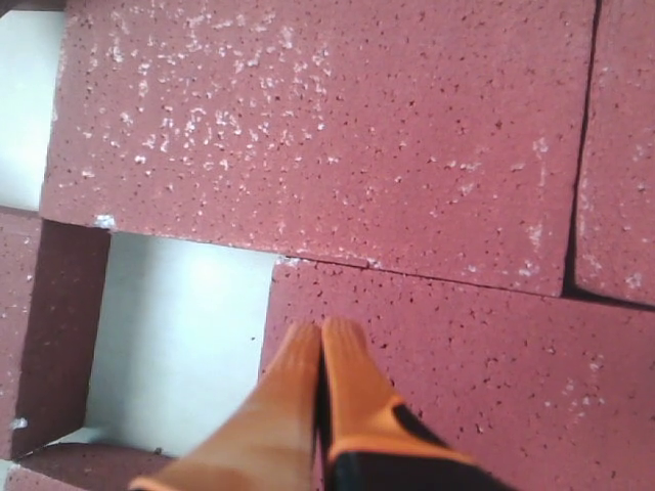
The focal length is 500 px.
(1) Which way is the back-row bricks near (348,194) from the hand, and how far along each of the hand's axes (centimeters)?
Solution: Right: 1.1 cm; up: 1.2 cm; forward: 9.5 cm.
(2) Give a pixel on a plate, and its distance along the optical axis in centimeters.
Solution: There isn't a plate in this view.
